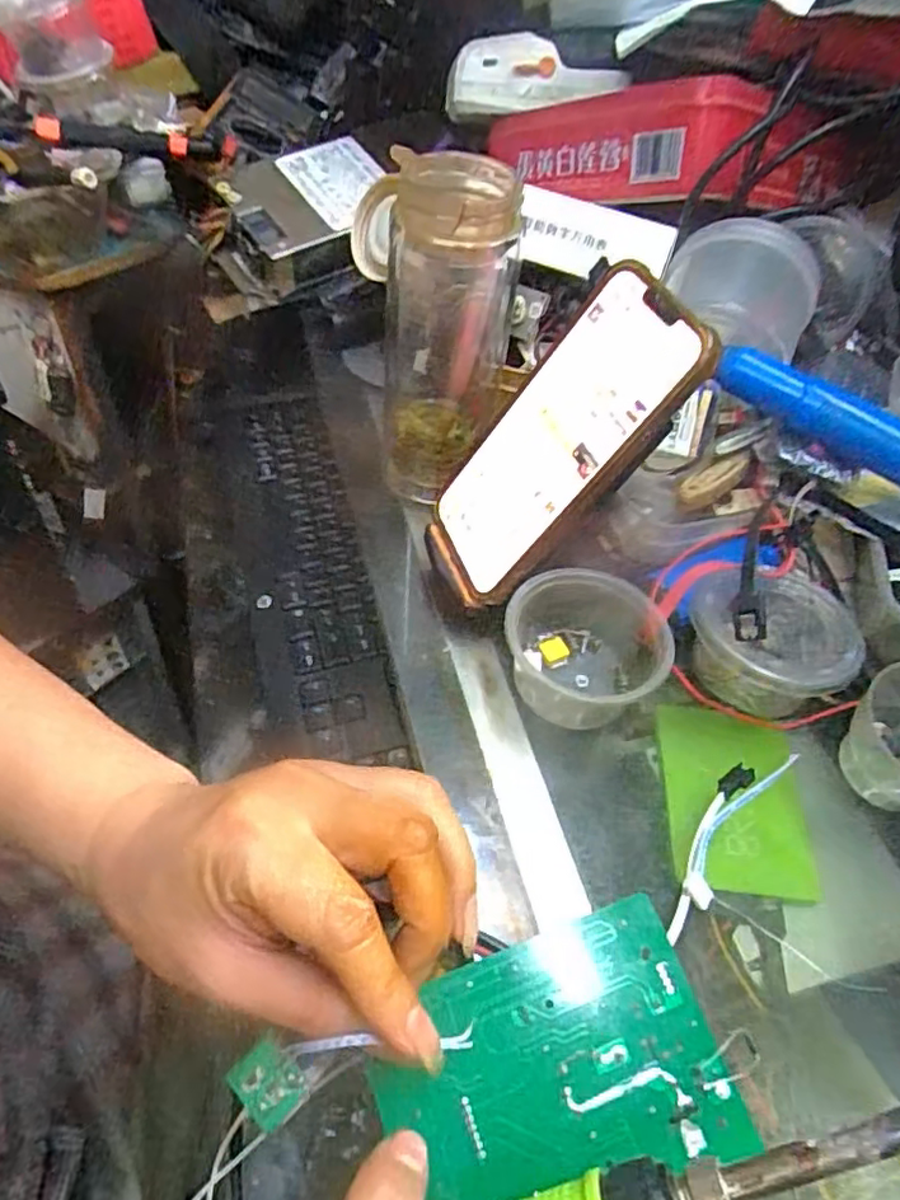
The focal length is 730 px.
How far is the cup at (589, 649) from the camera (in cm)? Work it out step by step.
Edge pixels: (506, 646), (675, 646)
Real span across the line of sight ≈ 8.4 cm
Span in the image = 675 − 506 = 169 px
Depth = focal length × real span ÷ span in the image = 730 × 8.4 ÷ 169 = 36.3 cm
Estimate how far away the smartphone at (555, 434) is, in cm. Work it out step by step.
Edge pixels: (681, 303), (454, 593)
Real span across the line of sight ≈ 17.9 cm
Span in the image = √((681 − 454)² + (593 − 303)²) = 368 px
Depth = focal length × real span ÷ span in the image = 730 × 17.9 ÷ 368 = 35.5 cm
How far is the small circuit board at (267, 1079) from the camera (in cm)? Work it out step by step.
Edge pixels: (243, 1109), (297, 1056)
Real span across the line of sight ≈ 2.5 cm
Span in the image = √((297 − 243)² + (1109 − 1056)²) = 76 px
Depth = focal length × real span ÷ span in the image = 730 × 2.5 ÷ 76 = 24.0 cm
